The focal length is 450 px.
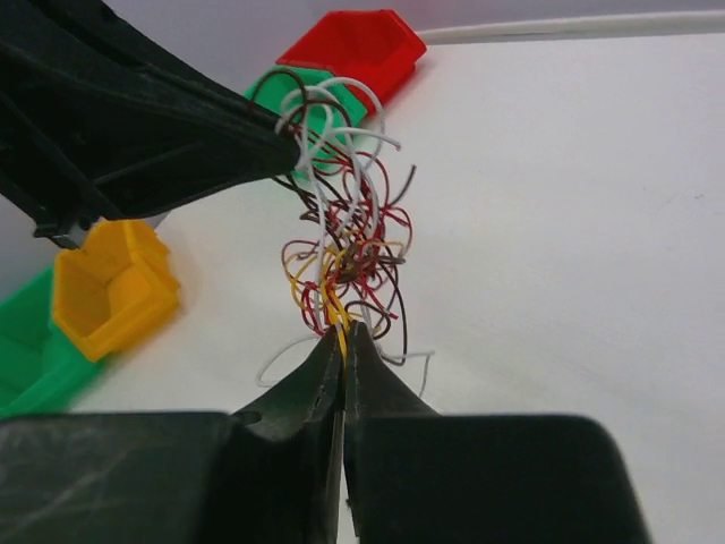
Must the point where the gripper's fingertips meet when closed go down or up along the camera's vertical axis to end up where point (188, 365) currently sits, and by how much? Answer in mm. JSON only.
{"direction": "down", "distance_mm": 77}

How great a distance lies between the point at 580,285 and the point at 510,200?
0.364ft

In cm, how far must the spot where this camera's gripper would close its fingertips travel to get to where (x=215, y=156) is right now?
9.1

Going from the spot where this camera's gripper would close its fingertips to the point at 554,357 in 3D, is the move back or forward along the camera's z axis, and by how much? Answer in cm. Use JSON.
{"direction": "forward", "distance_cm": 15.9}

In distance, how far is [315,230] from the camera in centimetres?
50.8

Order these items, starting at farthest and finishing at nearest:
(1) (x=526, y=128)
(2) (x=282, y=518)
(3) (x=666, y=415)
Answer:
(1) (x=526, y=128), (3) (x=666, y=415), (2) (x=282, y=518)

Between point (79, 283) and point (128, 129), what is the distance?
20.22 inches

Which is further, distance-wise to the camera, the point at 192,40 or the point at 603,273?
the point at 192,40

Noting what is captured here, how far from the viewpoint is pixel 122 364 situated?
1.733 feet

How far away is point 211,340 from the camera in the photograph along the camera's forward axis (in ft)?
1.577

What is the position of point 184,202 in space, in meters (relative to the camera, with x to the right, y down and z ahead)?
(-0.079, -0.032, 0.194)

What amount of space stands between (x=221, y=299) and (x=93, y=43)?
0.385m

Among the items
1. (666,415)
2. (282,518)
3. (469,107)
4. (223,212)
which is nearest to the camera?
(282,518)

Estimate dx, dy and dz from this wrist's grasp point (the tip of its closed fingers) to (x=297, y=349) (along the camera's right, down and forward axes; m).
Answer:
(-0.058, 0.050, 0.270)

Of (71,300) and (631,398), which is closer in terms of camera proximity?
(631,398)

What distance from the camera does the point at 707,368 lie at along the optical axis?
0.264 metres

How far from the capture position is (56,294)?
0.529 m

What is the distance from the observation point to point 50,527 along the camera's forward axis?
0.029 meters

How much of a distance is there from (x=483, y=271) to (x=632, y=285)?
0.359 ft

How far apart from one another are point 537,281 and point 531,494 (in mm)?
340

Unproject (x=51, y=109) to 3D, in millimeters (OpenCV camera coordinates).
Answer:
(-107, -57, 151)

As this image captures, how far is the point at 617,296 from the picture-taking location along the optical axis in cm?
31.2

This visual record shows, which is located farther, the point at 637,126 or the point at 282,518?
the point at 637,126

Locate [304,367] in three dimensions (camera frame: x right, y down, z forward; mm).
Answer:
(-14, 21, 102)

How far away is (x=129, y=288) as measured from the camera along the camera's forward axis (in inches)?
24.16

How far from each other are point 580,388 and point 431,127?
0.343 meters

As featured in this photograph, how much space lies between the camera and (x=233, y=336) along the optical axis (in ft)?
1.536
